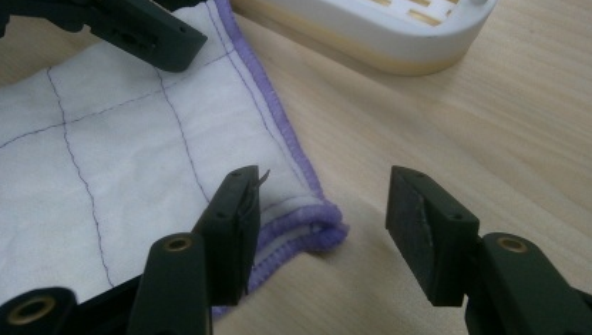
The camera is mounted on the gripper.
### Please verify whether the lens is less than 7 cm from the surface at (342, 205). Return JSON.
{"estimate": false}

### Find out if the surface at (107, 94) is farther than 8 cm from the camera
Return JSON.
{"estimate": true}

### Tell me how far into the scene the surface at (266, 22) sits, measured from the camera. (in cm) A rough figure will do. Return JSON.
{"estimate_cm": 17}

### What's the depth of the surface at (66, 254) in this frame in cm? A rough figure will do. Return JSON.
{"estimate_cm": 13}

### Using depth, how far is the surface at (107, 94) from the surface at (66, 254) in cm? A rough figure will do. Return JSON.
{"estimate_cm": 8}

